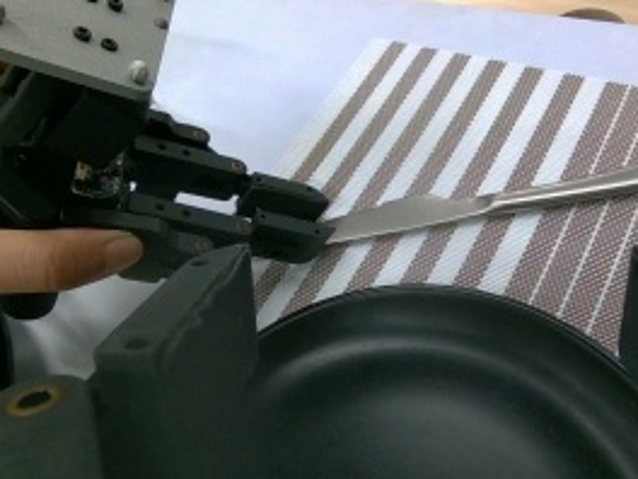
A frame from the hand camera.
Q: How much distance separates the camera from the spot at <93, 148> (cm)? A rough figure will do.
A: 18 cm
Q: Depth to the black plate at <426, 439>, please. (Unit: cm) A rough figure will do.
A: 19 cm
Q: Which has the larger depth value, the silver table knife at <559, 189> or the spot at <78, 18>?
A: the silver table knife at <559, 189>
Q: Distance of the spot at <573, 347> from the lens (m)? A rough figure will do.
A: 0.17 m
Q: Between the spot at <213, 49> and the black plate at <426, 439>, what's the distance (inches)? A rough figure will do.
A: 13 in
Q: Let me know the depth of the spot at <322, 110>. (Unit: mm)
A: 321 mm
